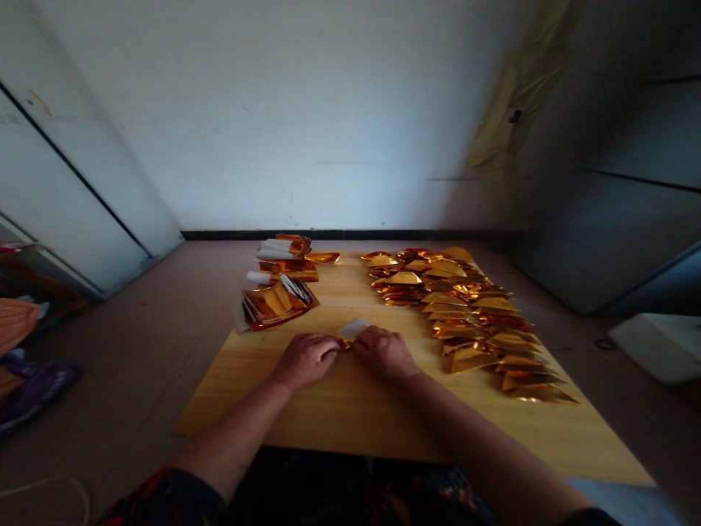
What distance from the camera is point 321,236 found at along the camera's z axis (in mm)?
1875

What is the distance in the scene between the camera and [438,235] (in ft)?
6.182

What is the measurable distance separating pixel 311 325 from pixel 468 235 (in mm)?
1658

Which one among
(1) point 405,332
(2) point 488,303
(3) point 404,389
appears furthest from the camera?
(2) point 488,303

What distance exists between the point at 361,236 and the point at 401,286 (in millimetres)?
1353

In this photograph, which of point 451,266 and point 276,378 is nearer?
point 276,378

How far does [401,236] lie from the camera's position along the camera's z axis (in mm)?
1963

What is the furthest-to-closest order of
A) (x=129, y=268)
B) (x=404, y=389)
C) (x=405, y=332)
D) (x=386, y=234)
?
1. (x=386, y=234)
2. (x=129, y=268)
3. (x=405, y=332)
4. (x=404, y=389)

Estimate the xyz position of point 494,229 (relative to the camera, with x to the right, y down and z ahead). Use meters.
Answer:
(0.952, -0.297, 1.621)

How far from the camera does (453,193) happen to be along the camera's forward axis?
5.212 ft

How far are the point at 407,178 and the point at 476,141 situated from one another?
419 mm

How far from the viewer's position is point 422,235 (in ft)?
6.229

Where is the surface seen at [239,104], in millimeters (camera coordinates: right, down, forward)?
(-585, -1104, 1138)

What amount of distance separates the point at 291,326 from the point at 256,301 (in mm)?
103

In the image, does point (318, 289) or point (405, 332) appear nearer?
point (405, 332)

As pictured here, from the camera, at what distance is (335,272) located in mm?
656

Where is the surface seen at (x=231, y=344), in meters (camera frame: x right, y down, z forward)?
(-0.238, 0.216, 0.440)

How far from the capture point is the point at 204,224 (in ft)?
5.237

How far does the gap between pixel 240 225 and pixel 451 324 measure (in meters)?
1.621

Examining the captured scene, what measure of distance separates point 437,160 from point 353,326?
1.479 m

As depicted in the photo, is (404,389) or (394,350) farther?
(394,350)

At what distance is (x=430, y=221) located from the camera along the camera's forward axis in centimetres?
175.3

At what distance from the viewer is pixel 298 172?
146.3 cm
